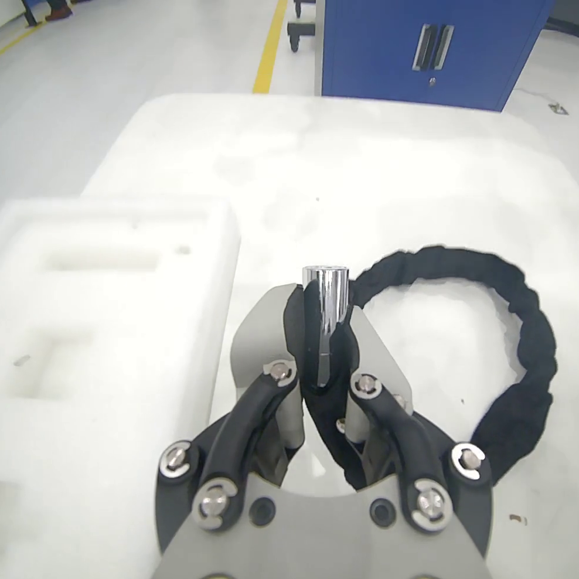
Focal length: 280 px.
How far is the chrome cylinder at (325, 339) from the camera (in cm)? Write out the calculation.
Real span ≈ 4.7 cm
Edges: (325, 265), (325, 385)
Apparent span = 385 − 265 = 120 px
Depth = focal length × real span ÷ apparent span = 280 × 4.7 ÷ 120 = 11.0 cm
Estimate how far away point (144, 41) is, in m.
1.997
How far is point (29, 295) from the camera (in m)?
0.195
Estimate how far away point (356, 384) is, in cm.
8.8
